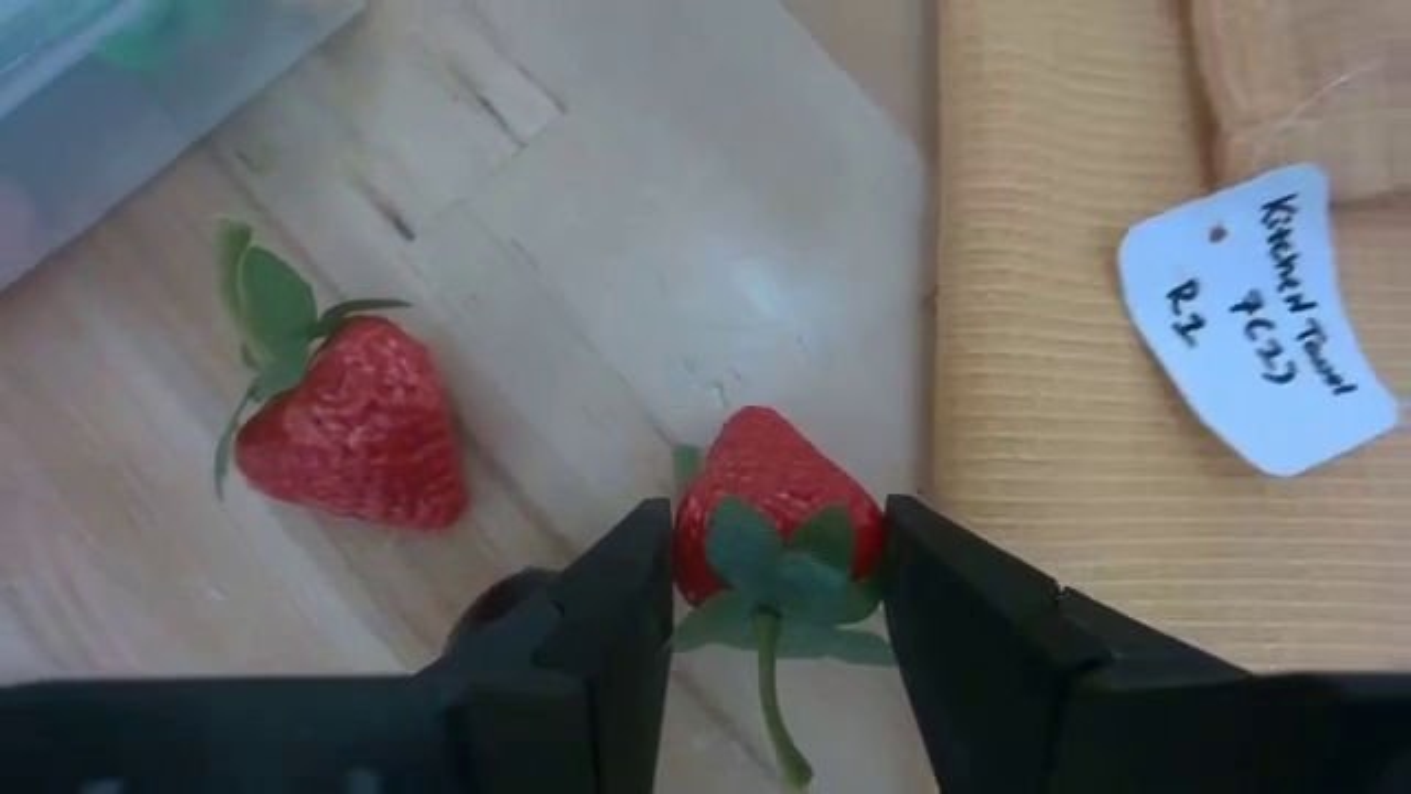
Quick one: depth of the leafy green cap (inches)? A rough figure will do. Leave out the unit. -> 4
How far back from the lens is the white tag (inches)? A rough figure will do. Leave out the unit. -> 5
Length of the white tag (inches)? A rough figure will do. Leave out the unit. -> 2
Is the white tag small enough across to fit a 0.6 inches opening? Write 1 for yes and 0 for no. -> 0
